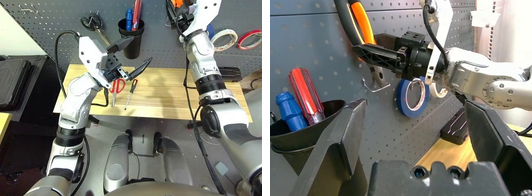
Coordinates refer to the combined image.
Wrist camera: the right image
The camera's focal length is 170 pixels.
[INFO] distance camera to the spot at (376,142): 36.6 centimeters
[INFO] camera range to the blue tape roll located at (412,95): 43.2 centimeters
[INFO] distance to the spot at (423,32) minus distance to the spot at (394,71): 16.7 centimeters
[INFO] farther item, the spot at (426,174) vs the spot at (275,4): the spot at (275,4)
